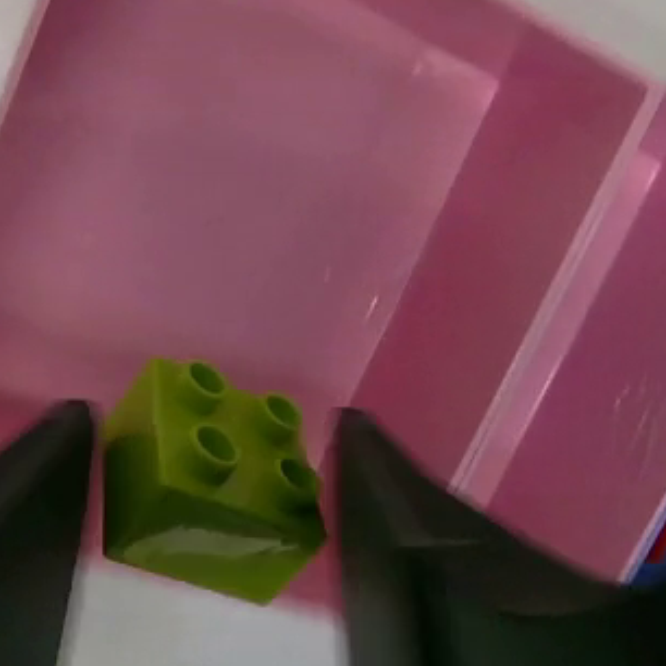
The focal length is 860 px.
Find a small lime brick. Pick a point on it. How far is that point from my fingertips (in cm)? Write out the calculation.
Where the fingertips would meet: pixel (202, 423), depth ≈ 14.9 cm
Small lime brick: pixel (210, 477), depth ≈ 13.0 cm
Ahead = object depth − fingertip depth = 13.0 − 14.9 = -1.9 cm
Right of the fingertips ≈ 0.2 cm
Down from the fingertips ≈ 0.6 cm
Total distance = √(ahead² + right² + down²) = √((-1.9)² + 0.2² + 0.6²) = 2.0 cm
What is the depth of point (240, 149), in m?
0.264
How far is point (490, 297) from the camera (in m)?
0.249
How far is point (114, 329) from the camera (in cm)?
27.0
